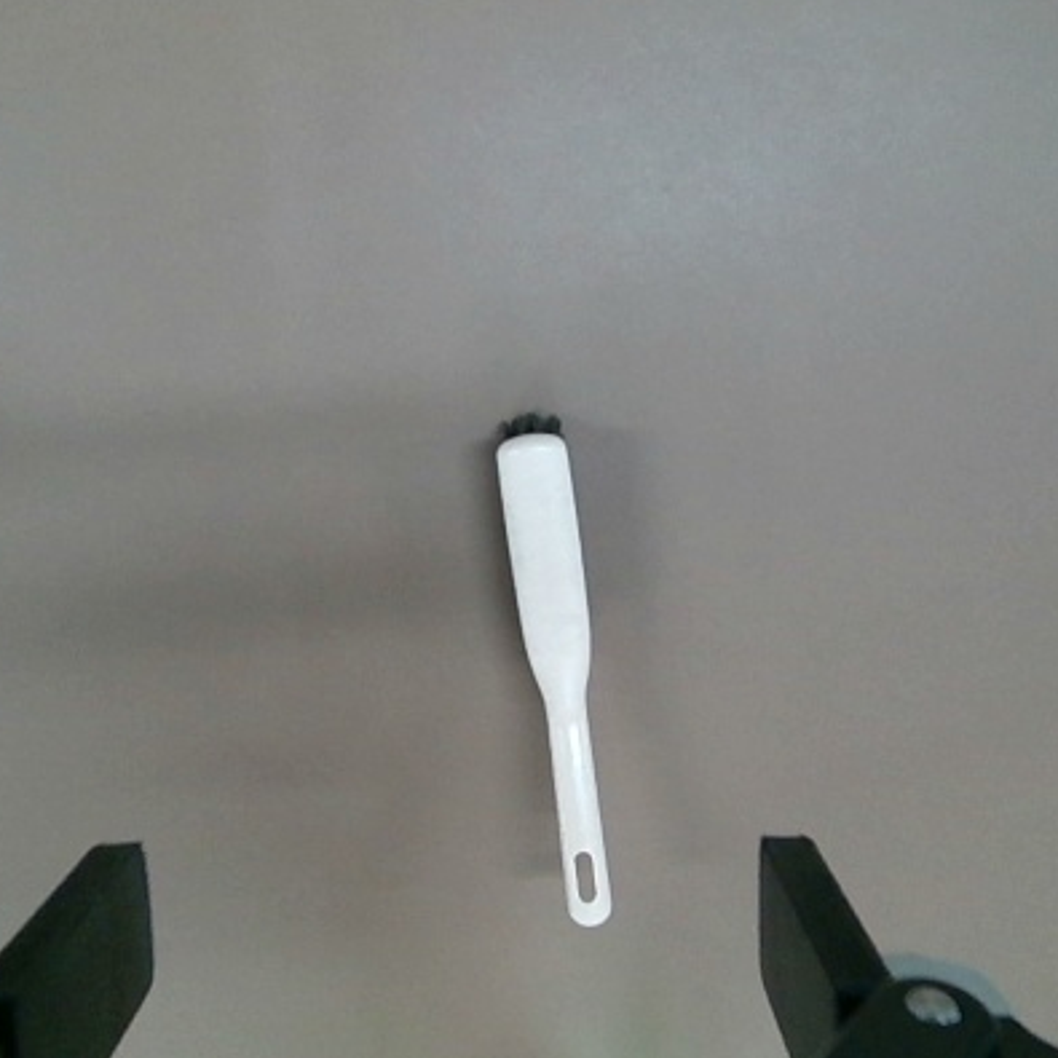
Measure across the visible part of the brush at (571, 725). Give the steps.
Real span ≈ 28.6 cm
Edges: (527, 431), (601, 924)
Apparent span = √((601 − 527)² + (924 − 431)²) = 499 px
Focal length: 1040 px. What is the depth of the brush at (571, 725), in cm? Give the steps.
Depth = focal length × real span / apparent span = 1040 × 28.6 / 499 = 59.6 cm
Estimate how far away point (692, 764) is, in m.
0.649
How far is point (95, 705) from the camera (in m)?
0.640
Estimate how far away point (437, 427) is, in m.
0.603
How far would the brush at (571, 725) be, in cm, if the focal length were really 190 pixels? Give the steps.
Depth = focal length × real span / apparent span = 190 × 28.6 / 499 = 10.9 cm
